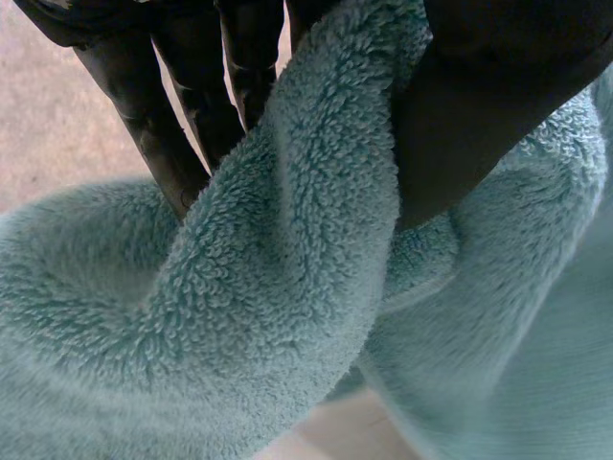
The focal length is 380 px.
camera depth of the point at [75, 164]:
58.4 centimeters.
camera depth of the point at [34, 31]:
51.7 centimeters.
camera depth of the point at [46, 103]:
54.4 centimeters.
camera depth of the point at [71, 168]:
58.2 centimeters.
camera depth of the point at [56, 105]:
55.1 centimeters.
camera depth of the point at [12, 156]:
54.4 centimeters.
